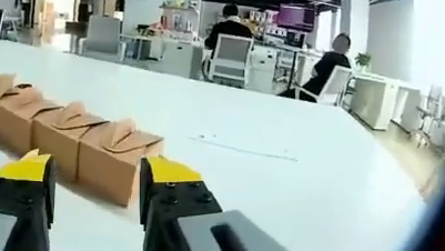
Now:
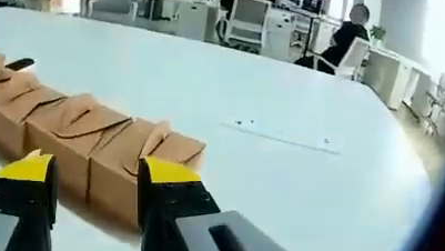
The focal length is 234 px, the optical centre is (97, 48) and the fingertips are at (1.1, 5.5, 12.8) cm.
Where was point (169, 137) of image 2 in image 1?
[137, 132]
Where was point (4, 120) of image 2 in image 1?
[16, 118]
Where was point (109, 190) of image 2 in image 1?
[93, 165]
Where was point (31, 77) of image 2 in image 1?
[37, 92]
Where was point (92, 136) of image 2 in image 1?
[81, 128]
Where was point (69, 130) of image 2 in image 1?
[65, 124]
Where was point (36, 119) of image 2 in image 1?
[40, 118]
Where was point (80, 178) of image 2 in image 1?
[71, 157]
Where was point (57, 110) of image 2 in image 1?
[56, 113]
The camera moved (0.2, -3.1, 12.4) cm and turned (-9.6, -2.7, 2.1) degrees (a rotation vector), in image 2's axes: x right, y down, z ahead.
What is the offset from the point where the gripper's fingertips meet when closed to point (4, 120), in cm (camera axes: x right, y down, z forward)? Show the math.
Match in image 1: (16, 118)
Lens distortion: noticeable, but triangulation still works here
With the camera's turn undone = (16, 118) rotated by (9.6, 2.7, -2.1) degrees = (33, 79)
Parallax in y = 79 - 120 = -41 px
Pixels from centre = 79 - 48 = 31 px
Depth = (focal length * move down - pixels from centre * move ahead) / parallax = (234 * (-3.1) - 31 * 12.4) / (-41) = (-725.4 - 384.4) / (-41) = -1109.8 / (-41) = 27.1 cm
Right of the camera ≈ -11.8 cm
Down from the camera ≈ 9.1 cm
Offset = (right, down, depth) - fingertips = (-11.8, 9.1, 27.1) - (1.1, 5.5, 12.8) = (-12.9, 3.6, 14.3) cm
Is that point where the fingertips would close? no
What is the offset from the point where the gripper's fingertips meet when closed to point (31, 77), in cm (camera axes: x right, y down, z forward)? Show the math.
Match in image 1: (37, 92)
Lens distortion: small
With the camera's turn undone = (37, 92) rotated by (9.6, 2.7, -2.1) degrees = (50, 54)
Parallax in y = 54 - 77 = -23 px
Pixels from centre = 54 - 48 = 6 px
Depth = (focal length * move down - pixels from centre * move ahead) / parallax = (234 * (-3.1) - 6 * 12.4) / (-23) = (-725.4 - 74.4) / (-23) = -799.8 / (-23) = 34.8 cm
Right of the camera ≈ -10.1 cm
Down from the camera ≈ 4.3 cm
Offset = (right, down, depth) - fingertips = (-10.1, 4.3, 34.8) - (1.1, 5.5, 12.8) = (-11.2, -1.2, 22.0) cm
Is that point where the fingertips would close? no
